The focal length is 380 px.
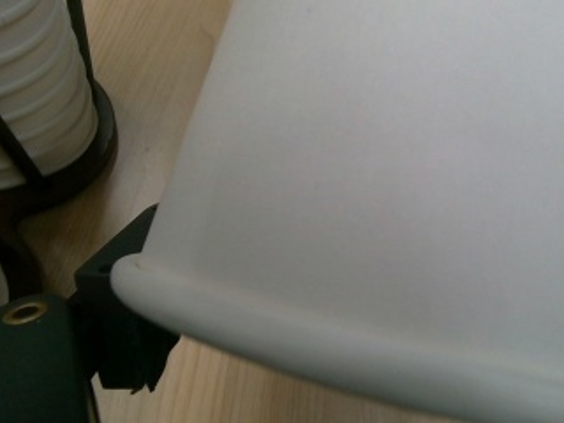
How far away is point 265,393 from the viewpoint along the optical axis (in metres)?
0.186

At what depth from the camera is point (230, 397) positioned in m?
0.182

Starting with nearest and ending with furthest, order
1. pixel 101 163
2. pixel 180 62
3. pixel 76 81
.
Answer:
pixel 76 81, pixel 101 163, pixel 180 62

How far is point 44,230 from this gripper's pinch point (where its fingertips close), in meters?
0.164

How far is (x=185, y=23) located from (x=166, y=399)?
25.7cm

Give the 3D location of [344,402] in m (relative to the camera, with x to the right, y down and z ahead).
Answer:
(0.032, 0.097, 0.191)

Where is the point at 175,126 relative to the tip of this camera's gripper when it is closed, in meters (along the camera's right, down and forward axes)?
(-0.086, -0.056, 0.138)

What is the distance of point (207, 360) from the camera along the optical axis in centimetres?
18.7

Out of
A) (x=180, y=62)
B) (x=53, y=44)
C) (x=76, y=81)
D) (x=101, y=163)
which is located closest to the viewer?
(x=53, y=44)

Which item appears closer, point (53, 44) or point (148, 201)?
point (53, 44)

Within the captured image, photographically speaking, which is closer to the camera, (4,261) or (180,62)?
(4,261)

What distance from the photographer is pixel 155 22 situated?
0.288m

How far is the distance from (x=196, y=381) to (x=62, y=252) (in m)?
0.091

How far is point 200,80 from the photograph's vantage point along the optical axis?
0.271m

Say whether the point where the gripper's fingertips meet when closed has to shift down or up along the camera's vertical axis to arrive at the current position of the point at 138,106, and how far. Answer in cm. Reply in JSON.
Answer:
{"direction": "up", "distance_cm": 6.8}

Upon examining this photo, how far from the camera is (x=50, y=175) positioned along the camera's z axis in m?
0.200

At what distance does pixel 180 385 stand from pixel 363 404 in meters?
0.091

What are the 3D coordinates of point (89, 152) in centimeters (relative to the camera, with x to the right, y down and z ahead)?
(-10.2, -3.2, 21.3)

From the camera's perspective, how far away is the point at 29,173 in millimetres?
184

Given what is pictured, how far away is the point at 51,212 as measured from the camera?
20.5 centimetres

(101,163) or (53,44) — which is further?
(101,163)

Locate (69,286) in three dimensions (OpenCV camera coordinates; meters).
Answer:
(-0.101, 0.036, 0.190)

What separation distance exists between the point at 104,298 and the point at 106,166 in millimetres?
170

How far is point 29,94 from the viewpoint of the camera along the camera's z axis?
161mm

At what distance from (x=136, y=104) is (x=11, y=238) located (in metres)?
0.108

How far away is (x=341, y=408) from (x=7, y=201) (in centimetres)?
18.9
